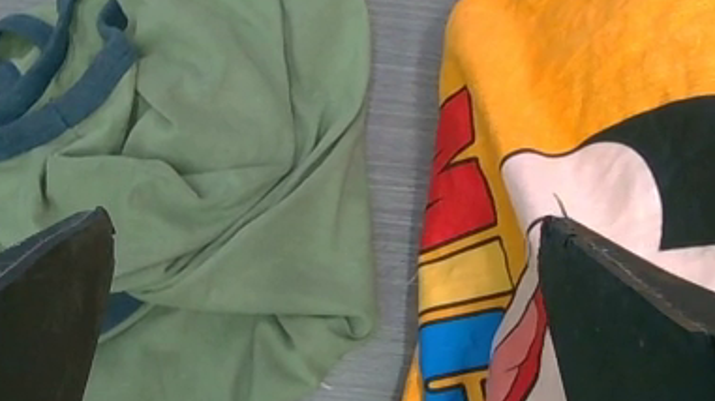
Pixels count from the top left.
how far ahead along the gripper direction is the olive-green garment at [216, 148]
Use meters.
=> 0.147 m.
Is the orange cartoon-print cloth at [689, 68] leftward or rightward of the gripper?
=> Right.
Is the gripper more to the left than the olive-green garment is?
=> No.
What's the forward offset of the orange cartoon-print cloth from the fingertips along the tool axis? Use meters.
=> 0.110 m.
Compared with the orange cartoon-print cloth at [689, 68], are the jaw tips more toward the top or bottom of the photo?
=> Bottom.
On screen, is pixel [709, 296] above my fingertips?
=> No.
